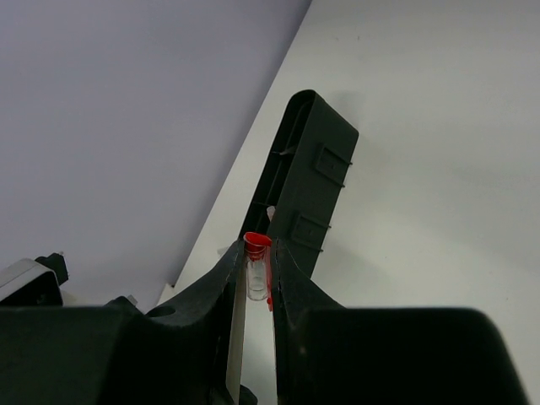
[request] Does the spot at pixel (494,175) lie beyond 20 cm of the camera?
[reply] Yes.
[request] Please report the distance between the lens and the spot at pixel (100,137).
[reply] Roughly 55.8 cm.
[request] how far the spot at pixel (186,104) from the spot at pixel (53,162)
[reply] Roughly 24.4 cm.
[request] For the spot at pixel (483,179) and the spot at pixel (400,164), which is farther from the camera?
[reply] The spot at pixel (400,164).
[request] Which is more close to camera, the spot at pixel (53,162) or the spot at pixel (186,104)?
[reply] The spot at pixel (53,162).
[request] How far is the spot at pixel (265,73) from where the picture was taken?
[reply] Roughly 69.5 cm.
